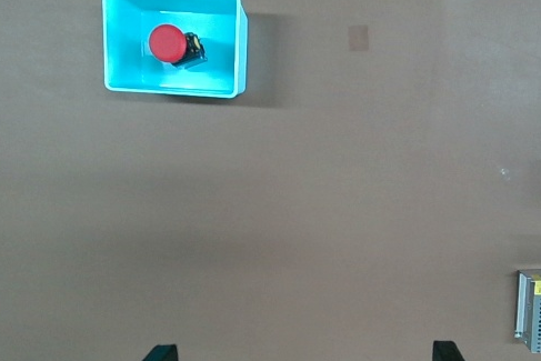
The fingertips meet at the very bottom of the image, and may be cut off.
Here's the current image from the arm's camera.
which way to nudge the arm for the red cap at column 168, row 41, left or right Left
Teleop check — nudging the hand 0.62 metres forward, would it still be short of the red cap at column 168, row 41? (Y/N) N
